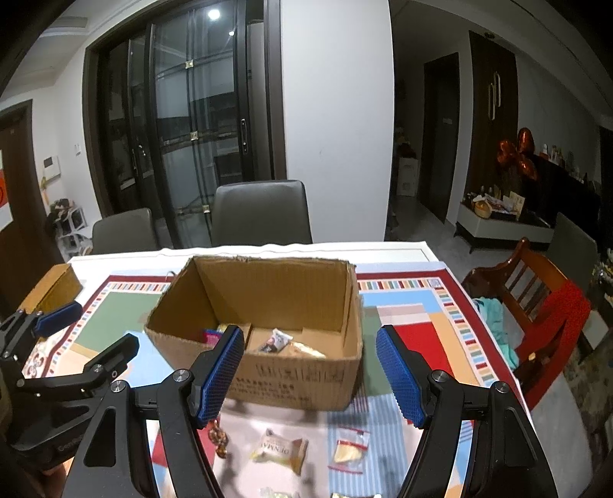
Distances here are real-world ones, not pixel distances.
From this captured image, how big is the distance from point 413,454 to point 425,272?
0.419m

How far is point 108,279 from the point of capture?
0.536 metres

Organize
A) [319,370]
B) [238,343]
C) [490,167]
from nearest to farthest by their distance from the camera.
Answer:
1. [238,343]
2. [319,370]
3. [490,167]

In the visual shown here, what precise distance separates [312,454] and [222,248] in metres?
0.573

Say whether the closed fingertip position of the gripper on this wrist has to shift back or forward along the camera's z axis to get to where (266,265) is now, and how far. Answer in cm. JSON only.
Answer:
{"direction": "forward", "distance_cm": 18.6}

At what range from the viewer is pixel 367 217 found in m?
1.395

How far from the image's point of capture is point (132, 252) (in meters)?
0.722

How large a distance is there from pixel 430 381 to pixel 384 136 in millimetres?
1331

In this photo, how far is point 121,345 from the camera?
11.4cm

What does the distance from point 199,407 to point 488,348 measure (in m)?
0.460

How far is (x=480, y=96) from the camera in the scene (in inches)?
54.02

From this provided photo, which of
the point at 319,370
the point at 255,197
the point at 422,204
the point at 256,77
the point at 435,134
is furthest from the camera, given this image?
the point at 422,204

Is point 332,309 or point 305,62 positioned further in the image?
point 305,62

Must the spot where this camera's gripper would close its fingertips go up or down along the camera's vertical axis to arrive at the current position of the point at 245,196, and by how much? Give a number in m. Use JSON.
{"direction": "up", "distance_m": 0.296}

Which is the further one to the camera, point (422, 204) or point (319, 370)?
point (422, 204)

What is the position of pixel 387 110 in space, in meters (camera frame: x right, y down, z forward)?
(0.418, -0.826, 1.030)

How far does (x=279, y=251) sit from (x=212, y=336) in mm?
335

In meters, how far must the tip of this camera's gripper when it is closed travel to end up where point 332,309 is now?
0.228

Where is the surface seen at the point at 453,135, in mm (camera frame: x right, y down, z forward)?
(1618, -1449, 2015)

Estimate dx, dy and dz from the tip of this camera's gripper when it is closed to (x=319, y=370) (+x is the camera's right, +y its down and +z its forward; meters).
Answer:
(0.007, 0.057, 0.066)

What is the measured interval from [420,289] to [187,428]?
510mm

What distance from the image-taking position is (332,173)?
4.095ft

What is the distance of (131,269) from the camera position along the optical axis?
0.581 metres

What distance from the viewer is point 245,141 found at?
1220 mm

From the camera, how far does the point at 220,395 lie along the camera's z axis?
8.0 centimetres

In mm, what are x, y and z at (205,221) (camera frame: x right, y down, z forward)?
(-751, -301, 1560)

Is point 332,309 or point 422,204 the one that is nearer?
point 332,309
